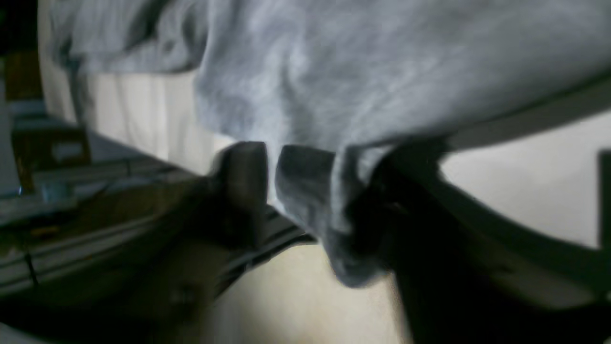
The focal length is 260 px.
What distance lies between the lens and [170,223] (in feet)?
0.23

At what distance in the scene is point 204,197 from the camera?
8.1 centimetres

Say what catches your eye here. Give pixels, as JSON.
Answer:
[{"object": "t-shirt", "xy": [333, 72]}]
